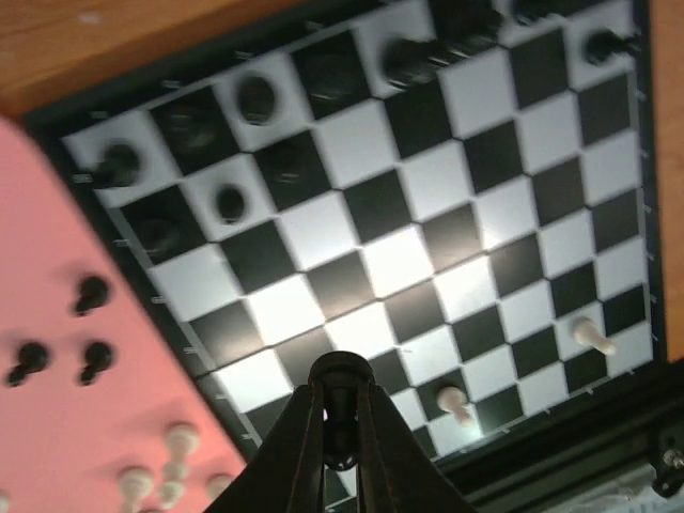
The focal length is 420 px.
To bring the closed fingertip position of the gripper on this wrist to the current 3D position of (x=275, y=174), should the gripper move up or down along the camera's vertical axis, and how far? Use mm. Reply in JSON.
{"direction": "up", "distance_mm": 72}

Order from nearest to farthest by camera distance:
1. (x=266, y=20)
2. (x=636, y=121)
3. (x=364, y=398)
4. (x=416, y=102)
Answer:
1. (x=364, y=398)
2. (x=266, y=20)
3. (x=416, y=102)
4. (x=636, y=121)

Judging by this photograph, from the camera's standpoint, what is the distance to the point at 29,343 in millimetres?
208

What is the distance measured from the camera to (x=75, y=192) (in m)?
0.177

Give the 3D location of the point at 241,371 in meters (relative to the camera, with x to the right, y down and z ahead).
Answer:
(-0.052, 0.060, 0.222)

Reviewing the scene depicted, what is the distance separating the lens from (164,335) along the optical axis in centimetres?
20.7

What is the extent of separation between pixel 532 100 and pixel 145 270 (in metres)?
0.201

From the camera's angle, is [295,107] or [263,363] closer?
[295,107]

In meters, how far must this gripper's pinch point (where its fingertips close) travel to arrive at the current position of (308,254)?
0.117

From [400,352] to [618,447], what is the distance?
0.718 feet

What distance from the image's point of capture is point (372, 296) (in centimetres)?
22.1

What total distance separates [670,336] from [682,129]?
14.7 centimetres

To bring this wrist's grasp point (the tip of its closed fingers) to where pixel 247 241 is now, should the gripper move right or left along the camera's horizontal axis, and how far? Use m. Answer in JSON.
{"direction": "left", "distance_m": 0.044}

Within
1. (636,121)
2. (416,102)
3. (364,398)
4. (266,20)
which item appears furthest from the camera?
(636,121)

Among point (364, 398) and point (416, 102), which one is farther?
point (416, 102)

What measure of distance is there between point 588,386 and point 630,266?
0.285ft

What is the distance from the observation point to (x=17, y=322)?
20.4 centimetres

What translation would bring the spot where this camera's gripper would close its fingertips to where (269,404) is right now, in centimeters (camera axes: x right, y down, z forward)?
(-3.9, 4.7, 13.8)

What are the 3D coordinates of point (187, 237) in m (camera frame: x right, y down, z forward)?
(-0.069, -0.010, 0.192)

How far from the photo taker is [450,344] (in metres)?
0.242

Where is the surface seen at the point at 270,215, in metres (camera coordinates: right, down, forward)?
(-0.031, -0.020, 0.196)

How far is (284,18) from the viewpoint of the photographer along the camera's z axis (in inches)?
6.64

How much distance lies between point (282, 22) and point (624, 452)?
381 millimetres

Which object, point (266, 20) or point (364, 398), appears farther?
point (266, 20)

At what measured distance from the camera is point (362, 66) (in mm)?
180

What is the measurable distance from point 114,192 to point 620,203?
26.0cm

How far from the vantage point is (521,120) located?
20.3 cm
